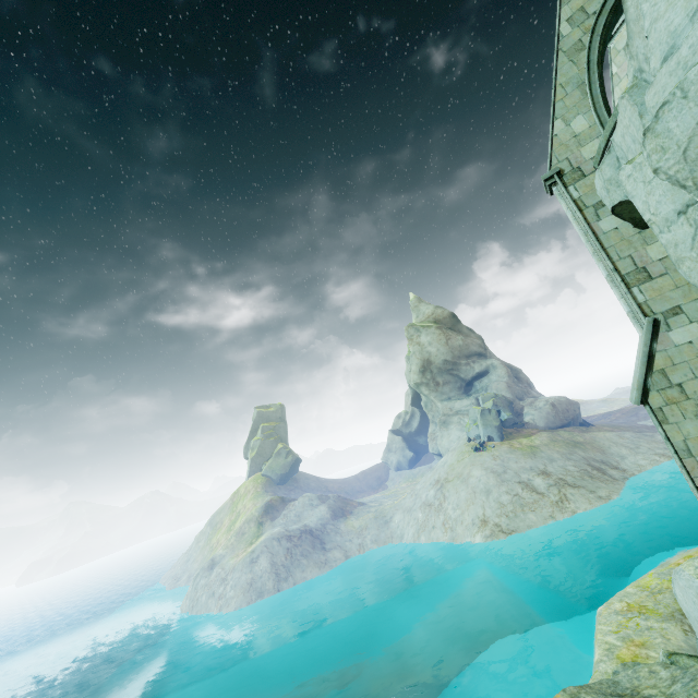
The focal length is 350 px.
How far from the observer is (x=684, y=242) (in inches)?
191

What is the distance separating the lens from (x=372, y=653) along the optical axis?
2578 centimetres

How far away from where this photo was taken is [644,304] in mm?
8672

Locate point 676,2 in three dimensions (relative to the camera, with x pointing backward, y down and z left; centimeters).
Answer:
(-362, -359, -340)

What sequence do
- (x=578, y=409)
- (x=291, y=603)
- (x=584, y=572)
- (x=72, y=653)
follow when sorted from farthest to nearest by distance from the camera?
(x=72, y=653) → (x=578, y=409) → (x=291, y=603) → (x=584, y=572)

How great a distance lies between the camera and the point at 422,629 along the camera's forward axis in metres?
24.8

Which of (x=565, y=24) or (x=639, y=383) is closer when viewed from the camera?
(x=639, y=383)

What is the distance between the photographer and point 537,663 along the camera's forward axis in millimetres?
15445

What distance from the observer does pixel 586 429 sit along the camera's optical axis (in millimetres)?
41719

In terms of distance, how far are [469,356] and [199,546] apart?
56.4m

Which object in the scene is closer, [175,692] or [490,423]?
[175,692]

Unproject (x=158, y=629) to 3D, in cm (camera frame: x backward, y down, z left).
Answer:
(-4684, 3769, 2554)

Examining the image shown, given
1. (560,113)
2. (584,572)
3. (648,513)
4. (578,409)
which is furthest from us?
(578,409)

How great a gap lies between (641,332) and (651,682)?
725 cm

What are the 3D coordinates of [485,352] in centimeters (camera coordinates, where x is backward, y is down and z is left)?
(-5453, 60, -2139)

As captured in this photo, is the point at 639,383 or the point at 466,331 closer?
the point at 639,383

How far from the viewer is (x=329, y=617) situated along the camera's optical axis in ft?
97.7

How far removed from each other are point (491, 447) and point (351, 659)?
23256 millimetres

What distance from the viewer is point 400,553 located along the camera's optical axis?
36250 millimetres

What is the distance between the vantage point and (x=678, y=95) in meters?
3.50

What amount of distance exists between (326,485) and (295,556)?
96.0 ft

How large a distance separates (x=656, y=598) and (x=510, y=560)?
13.0 metres

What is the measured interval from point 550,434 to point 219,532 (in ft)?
173
